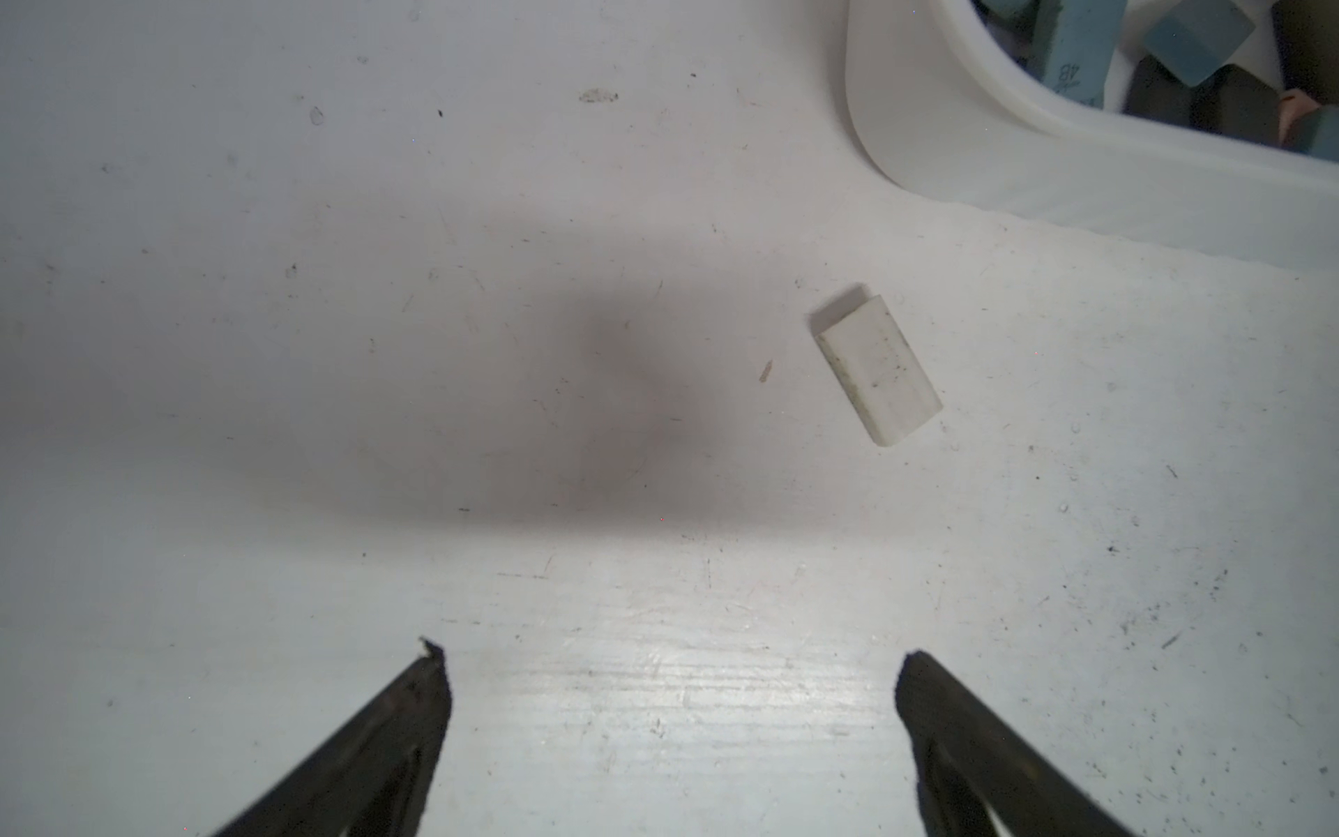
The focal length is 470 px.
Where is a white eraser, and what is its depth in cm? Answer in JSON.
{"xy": [890, 390], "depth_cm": 16.1}
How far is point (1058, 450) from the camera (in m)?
0.176
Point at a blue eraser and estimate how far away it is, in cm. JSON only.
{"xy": [1076, 33], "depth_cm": 15.0}
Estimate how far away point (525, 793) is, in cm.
15.6
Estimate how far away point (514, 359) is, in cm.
15.8
